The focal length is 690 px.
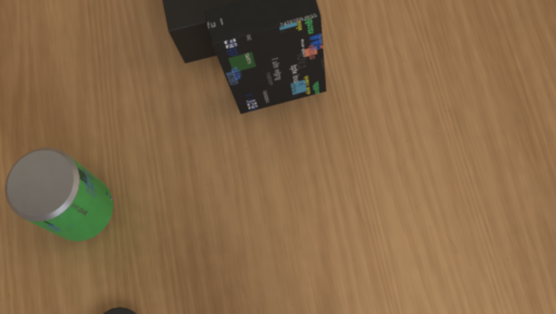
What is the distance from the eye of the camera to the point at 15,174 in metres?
0.665

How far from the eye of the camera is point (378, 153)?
751 mm

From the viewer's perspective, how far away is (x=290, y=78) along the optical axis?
723 millimetres

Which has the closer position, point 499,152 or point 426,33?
point 499,152

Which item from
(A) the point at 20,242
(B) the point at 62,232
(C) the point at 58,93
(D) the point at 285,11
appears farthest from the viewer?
(C) the point at 58,93

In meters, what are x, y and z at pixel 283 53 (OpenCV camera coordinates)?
(0.005, -0.100, 0.665)

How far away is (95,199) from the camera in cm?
70.2

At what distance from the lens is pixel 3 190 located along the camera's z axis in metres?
0.780

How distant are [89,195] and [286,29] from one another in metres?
0.257

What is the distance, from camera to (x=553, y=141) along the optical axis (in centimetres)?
73.6

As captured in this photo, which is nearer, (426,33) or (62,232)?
(62,232)

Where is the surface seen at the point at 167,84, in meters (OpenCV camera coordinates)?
(-0.128, -0.085, 0.800)

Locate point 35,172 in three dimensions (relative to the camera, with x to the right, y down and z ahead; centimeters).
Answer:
(-23.4, 1.5, 66.3)

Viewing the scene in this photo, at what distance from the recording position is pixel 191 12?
2.409ft

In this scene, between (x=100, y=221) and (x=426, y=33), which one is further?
(x=426, y=33)

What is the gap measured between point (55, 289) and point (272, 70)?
33.1 centimetres

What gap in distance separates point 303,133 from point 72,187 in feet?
0.840

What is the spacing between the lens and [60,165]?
0.663 metres

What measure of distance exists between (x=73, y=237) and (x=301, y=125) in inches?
10.81

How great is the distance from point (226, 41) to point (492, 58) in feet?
1.069

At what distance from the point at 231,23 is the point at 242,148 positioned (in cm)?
18.5

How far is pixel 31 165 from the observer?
2.185ft

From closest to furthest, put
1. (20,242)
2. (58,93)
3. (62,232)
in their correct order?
(62,232), (20,242), (58,93)
